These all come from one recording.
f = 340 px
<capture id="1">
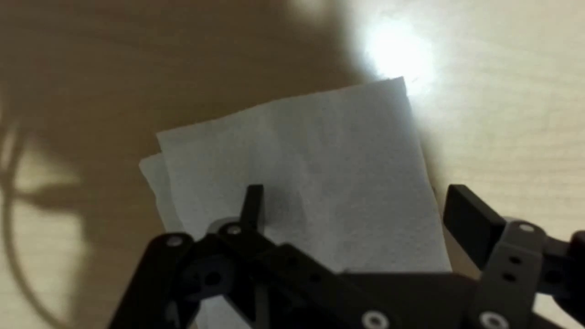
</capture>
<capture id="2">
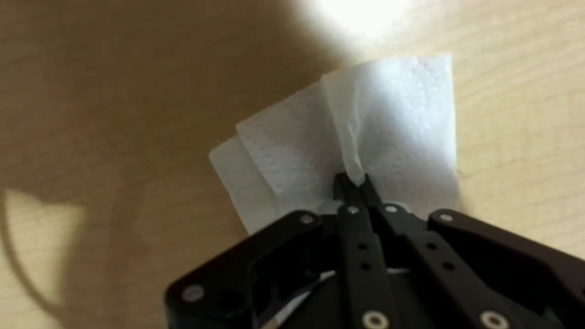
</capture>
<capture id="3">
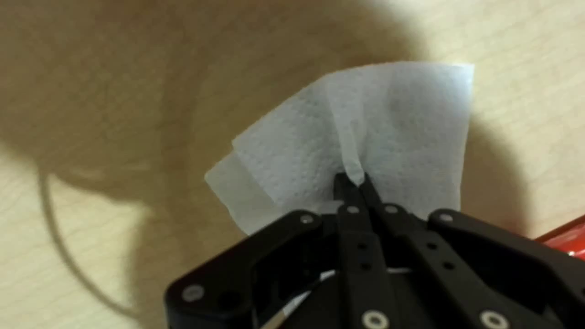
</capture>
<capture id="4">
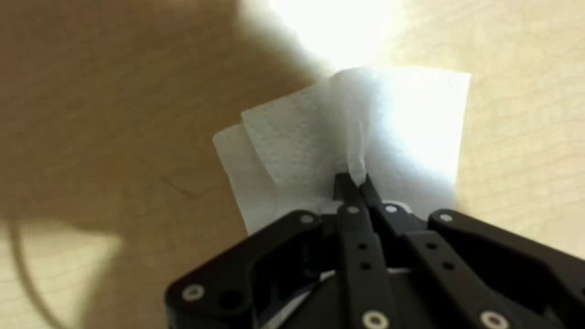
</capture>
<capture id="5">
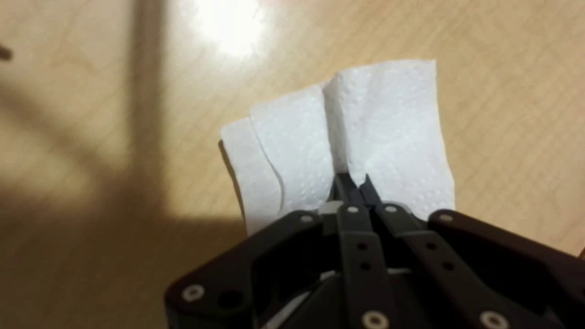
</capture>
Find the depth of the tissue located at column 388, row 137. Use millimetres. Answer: 166
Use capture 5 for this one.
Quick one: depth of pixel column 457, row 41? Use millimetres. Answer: 185
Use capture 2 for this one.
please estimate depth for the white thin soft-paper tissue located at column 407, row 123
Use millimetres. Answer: 166
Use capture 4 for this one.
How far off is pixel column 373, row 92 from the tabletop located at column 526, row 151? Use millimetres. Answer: 89
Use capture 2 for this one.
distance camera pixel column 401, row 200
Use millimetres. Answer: 170
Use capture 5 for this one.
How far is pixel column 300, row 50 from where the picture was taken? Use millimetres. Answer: 165
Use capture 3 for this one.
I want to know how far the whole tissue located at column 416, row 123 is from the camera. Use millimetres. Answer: 162
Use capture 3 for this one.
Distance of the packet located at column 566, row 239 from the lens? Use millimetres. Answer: 173
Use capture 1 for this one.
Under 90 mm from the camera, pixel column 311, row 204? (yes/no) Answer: No.
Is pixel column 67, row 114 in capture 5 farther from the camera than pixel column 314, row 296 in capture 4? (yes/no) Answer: Yes.
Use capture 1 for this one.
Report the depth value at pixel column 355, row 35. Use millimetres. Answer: 173
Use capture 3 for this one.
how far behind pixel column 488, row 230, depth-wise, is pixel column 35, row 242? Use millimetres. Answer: 73
